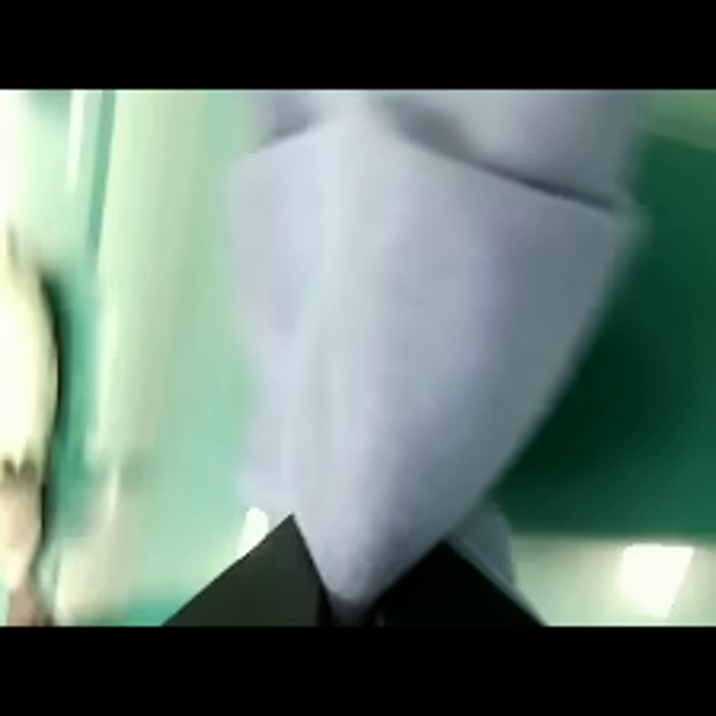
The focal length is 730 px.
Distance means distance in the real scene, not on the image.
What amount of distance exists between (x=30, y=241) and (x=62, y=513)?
0.886 feet

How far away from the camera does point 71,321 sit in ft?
2.149

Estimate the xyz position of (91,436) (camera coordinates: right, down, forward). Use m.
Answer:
(-0.196, 0.035, 0.655)

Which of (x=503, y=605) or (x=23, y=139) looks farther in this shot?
(x=23, y=139)

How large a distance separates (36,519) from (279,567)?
2.310 feet

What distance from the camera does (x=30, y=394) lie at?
66.0cm

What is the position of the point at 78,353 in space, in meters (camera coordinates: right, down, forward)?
(-0.207, -0.040, 0.652)

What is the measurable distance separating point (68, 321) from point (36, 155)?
0.142m

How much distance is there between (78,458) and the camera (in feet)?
2.253

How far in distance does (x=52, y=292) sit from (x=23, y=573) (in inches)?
12.41

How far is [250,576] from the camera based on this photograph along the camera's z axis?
118 millimetres

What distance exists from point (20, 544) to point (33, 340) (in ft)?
0.789

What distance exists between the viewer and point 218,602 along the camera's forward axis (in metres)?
0.110

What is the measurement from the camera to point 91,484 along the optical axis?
67.0 cm

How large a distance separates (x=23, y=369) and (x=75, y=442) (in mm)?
85

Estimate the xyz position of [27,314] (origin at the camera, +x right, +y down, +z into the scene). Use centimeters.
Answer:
(-24.6, -7.2, 63.5)

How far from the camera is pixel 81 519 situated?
27.54 inches

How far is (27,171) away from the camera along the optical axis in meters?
0.613

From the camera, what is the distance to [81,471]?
0.685 metres
